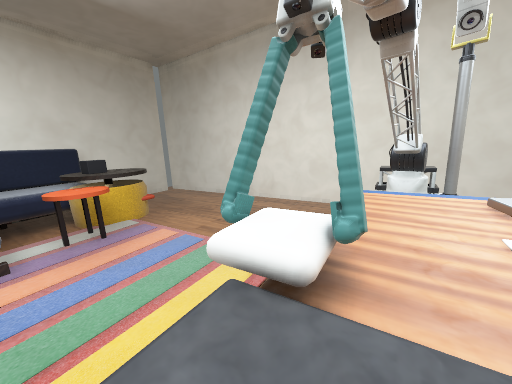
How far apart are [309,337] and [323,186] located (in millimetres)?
3402

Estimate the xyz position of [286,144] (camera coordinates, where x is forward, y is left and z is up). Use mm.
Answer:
(3593, -493, 767)

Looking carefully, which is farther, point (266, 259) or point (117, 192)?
point (117, 192)

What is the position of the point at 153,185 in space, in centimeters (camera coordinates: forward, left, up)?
(487.8, 224.7, 14.3)

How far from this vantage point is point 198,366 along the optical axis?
13.5cm

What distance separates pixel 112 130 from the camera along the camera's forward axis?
4112 millimetres

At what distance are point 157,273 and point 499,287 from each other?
176.0cm

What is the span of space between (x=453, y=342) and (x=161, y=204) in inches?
159.82

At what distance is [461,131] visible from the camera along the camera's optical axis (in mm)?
1101

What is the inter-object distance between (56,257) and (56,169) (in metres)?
2.032

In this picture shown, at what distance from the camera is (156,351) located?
5.77 inches

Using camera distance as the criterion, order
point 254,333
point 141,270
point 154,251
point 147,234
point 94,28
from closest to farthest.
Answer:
point 254,333 → point 141,270 → point 154,251 → point 147,234 → point 94,28

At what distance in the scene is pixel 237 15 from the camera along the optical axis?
10.179ft

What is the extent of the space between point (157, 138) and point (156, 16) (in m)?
2.352

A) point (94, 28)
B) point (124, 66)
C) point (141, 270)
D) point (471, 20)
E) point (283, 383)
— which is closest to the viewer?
point (283, 383)

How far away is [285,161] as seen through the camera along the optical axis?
144.10 inches

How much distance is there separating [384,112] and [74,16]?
167.06 inches

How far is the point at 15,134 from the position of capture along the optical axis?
308.4cm

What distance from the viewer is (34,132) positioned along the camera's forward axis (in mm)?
3242

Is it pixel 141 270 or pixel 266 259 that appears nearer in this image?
pixel 266 259

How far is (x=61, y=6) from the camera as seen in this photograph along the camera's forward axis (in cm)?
274.3

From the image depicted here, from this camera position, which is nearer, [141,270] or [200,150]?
[141,270]

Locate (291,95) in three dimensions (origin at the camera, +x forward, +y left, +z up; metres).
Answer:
(3.395, -0.542, 1.473)
